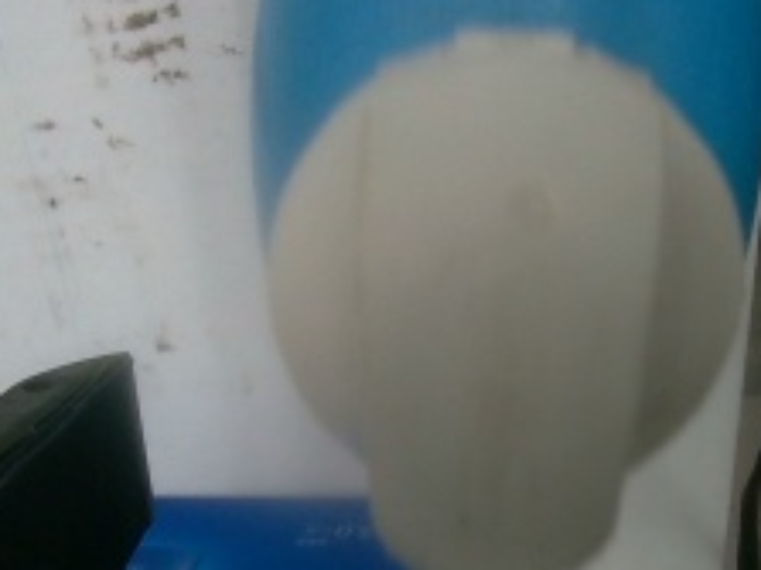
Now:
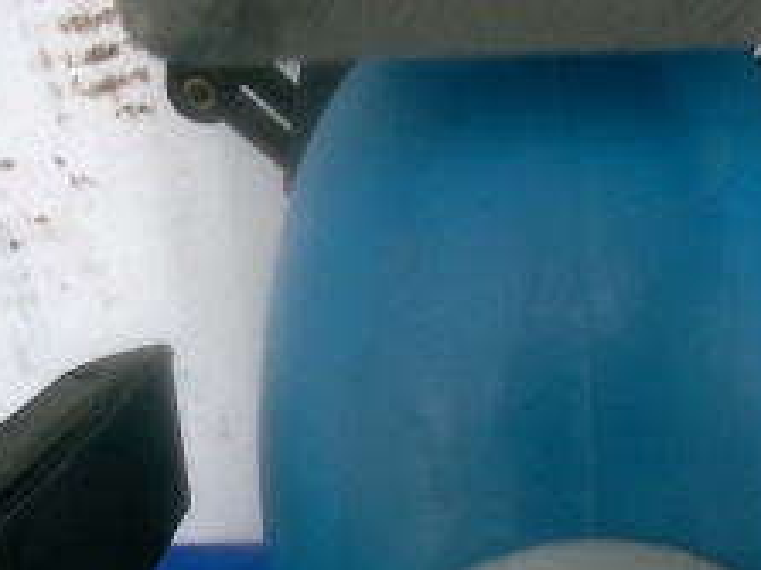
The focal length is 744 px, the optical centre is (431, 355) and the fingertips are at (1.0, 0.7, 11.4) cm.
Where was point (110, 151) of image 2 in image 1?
[147, 115]
